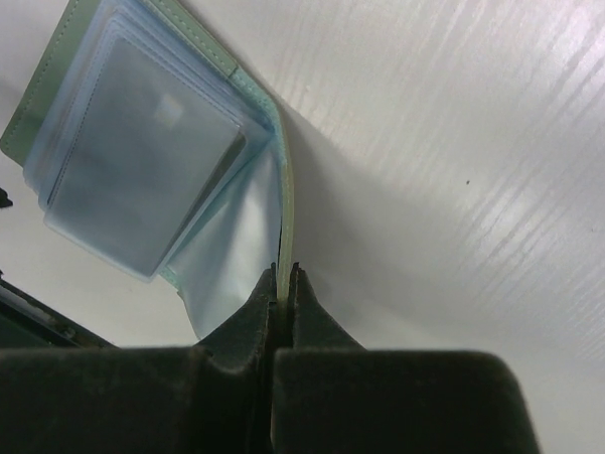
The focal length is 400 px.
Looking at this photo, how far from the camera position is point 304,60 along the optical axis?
13.4 centimetres

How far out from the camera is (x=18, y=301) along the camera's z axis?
0.251 m

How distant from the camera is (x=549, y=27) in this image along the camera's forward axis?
0.112 meters

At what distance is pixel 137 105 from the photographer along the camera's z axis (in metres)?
0.150

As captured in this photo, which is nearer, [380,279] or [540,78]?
[540,78]

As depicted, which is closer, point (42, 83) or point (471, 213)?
point (471, 213)

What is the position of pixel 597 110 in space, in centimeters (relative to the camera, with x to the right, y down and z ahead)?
(8.8, -3.5, 11.7)

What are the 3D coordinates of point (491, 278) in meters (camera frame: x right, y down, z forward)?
(0.071, 0.019, 0.148)

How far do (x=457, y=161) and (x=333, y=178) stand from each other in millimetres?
44

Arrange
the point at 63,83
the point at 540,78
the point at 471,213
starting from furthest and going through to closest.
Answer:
the point at 63,83 → the point at 471,213 → the point at 540,78

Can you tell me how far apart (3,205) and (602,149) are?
0.188 m

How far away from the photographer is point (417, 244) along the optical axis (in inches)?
5.93

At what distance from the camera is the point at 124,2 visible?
13.7 cm

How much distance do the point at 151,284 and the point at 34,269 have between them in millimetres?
78

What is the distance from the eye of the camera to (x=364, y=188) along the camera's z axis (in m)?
0.147

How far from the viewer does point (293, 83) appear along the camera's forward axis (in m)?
0.138

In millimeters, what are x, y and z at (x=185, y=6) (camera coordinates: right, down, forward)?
(-41, -78, 138)

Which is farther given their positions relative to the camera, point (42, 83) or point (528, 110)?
point (42, 83)

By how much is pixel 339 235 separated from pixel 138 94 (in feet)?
0.309

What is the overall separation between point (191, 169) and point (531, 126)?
12.1 centimetres

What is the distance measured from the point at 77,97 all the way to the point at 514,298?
0.188 metres

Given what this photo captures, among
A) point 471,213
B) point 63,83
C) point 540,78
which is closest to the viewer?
point 540,78

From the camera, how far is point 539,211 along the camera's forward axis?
0.133 meters
